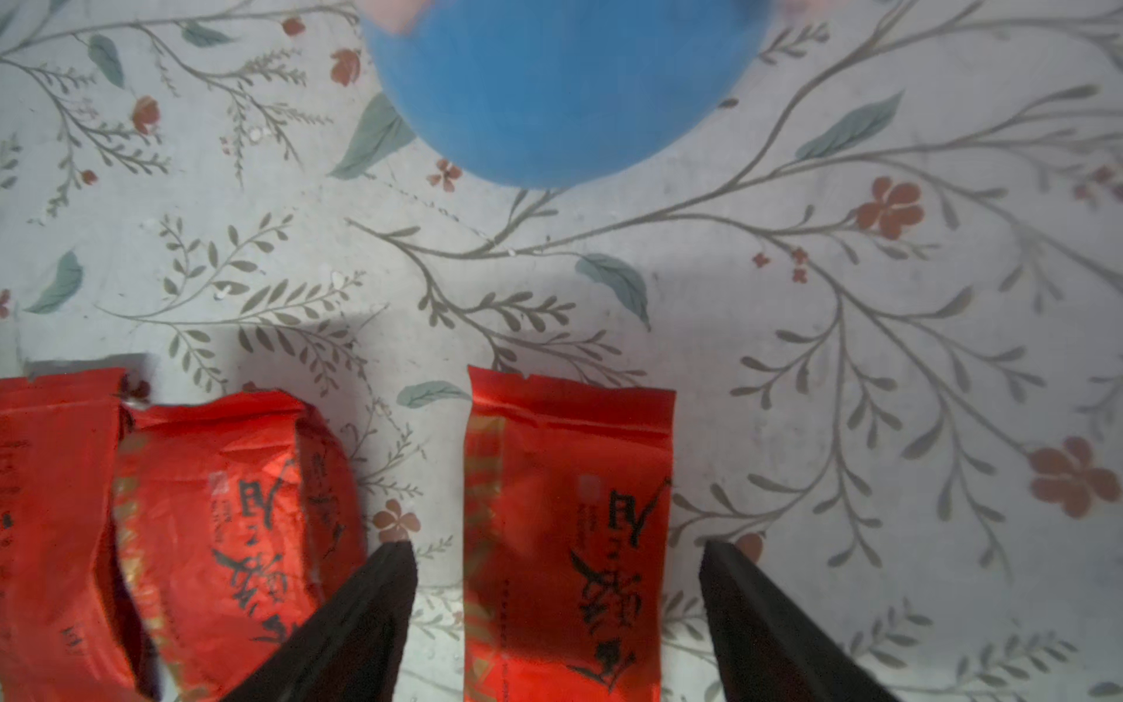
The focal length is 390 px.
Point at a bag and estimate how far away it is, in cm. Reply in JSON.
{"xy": [567, 447], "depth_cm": 9.7}
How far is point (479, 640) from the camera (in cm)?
10.1
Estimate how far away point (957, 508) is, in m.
0.101
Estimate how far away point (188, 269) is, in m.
0.135
